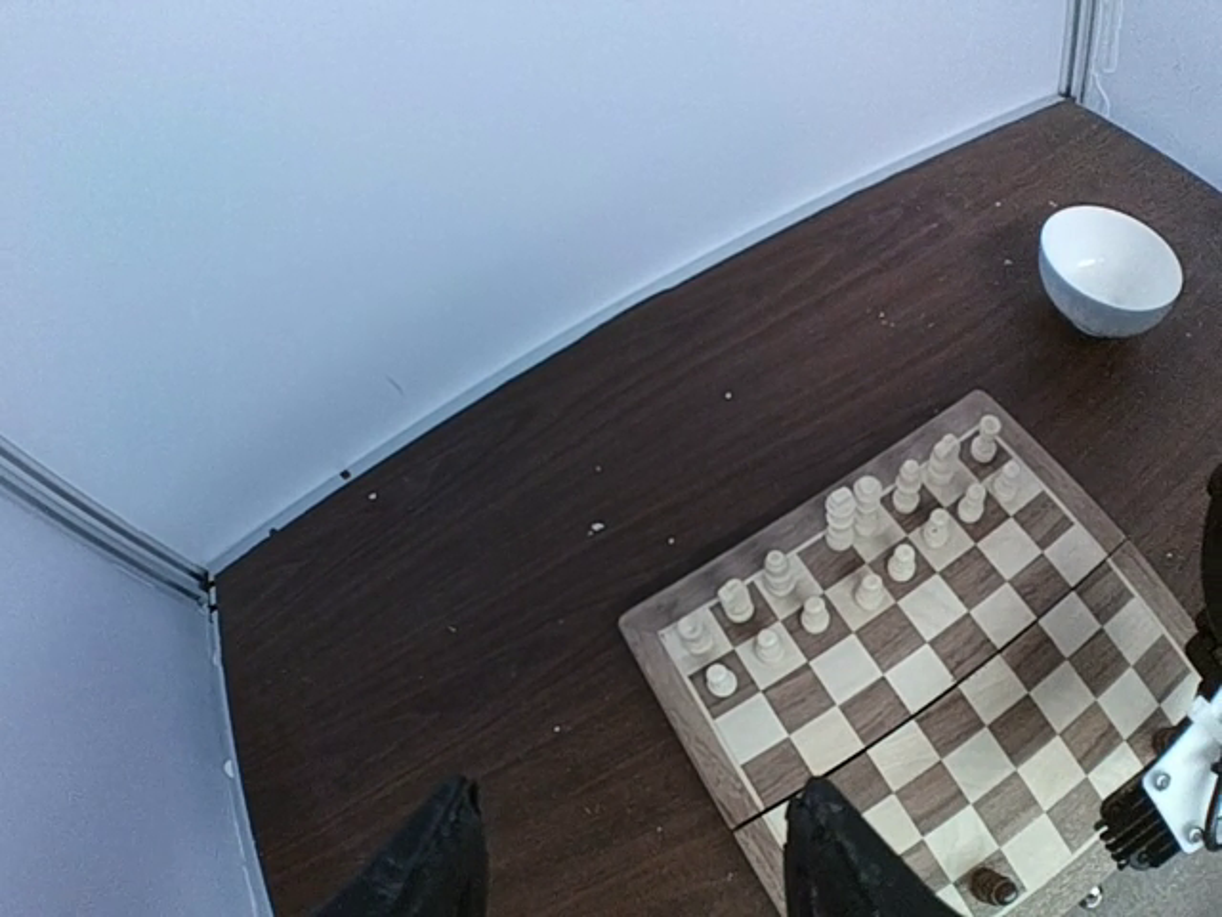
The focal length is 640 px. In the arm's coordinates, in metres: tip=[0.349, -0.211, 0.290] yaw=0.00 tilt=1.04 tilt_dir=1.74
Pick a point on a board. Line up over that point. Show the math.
Board: pixel (982, 705)
Going straight down, the gripper lands at: (764, 840)
Gap right in the picture ≈ 0.124 m
Gap up in the picture ≈ 0.056 m
Picture right, in the arm's axes = (cos(yaw), sin(yaw)) = (cos(0.00), sin(0.00)) = (1.000, 0.000)
Picture up, in the arm's axes = (-sin(yaw), cos(yaw)) = (0.000, 1.000)
Move = gap right * picture right + gap up * picture up = 0.124 * (1.000, 0.000) + 0.056 * (0.000, 1.000) = (0.124, 0.056) m
Goal = tip + move = (0.349, -0.211) + (0.124, 0.056) = (0.473, -0.155) m
Length of the move = sqrt(0.124^2 + 0.056^2) = 0.136 m
Lined up before the move (within 0.02 m)? 0.136 >= 0.02, so no
